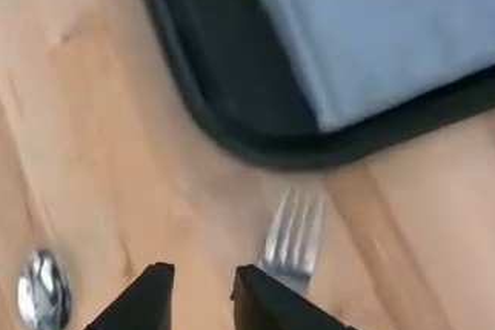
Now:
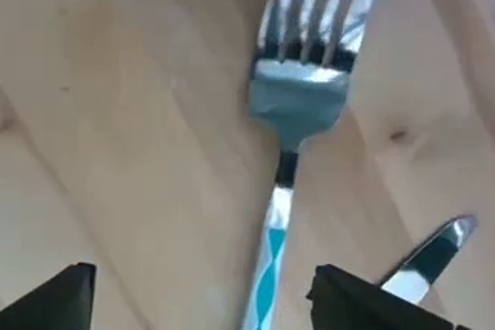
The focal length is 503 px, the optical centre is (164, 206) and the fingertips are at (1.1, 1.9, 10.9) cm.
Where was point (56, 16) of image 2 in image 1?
[165, 224]
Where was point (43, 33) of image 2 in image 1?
[157, 231]
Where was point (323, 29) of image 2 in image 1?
[293, 255]
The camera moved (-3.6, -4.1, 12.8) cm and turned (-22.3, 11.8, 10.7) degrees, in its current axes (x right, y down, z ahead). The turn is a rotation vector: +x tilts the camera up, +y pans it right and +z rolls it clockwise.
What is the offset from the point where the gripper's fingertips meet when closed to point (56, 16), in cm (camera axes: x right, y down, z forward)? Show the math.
Match in image 1: (165, 224)
Lens distortion: small
With the camera's turn undone = (165, 224) rotated by (22.3, -11.8, -10.7) degrees = (40, 29)
Disparity in x = 40 - 56 = -16 px
Pixels from centre = 40 - 164 = -124 px
Depth = (focal length * move right - pixels from centre * move ahead) / disparity = (503 * (-3.6) - (-124) * 12.8) / (-16) = (-1810.8 - (-1587.2)) / (-16) = -223.6 / (-16) = 14.0 cm
Right of the camera = (x - centre x) * depth / focal length = (56 - 164) * 14.0 / 503 = -3.0 cm
Down from the camera = (y - centre y) * depth / focal length = (16 - 206) * 14.0 / 503 = -5.3 cm
From the fingertips = (right, down, depth) - fingertips = (-3.0, -5.3, 14.0) - (1.1, 1.9, 10.9) = (-4.1, -7.2, 3.1) cm
Would closing now pinch that exact spot? no
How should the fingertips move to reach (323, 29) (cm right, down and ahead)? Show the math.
Match in image 1: (293, 255)
Lens distortion: small
With the camera's turn undone = (293, 255) rotated by (22.3, -11.8, -10.7) degrees = (178, 41)
Disparity in x = 178 - 323 = -145 px
Pixels from centre = 178 - 164 = 14 px
Depth = (focal length * move right - pixels from centre * move ahead) / disparity = (503 * (-3.6) - 14 * 12.8) / (-145) = (-1810.8 - 179.2) / (-145) = -1990 / (-145) = 13.7 cm
Right of the camera = (x - centre x) * depth / focal length = (323 - 164) * 13.7 / 503 = 4.3 cm
Down from the camera = (y - centre y) * depth / focal length = (29 - 206) * 13.7 / 503 = -4.8 cm
From the fingertips = (right, down, depth) - fingertips = (4.3, -4.8, 13.7) - (1.1, 1.9, 10.9) = (3.2, -6.7, 2.8) cm
Would closing now pinch that exact spot? no
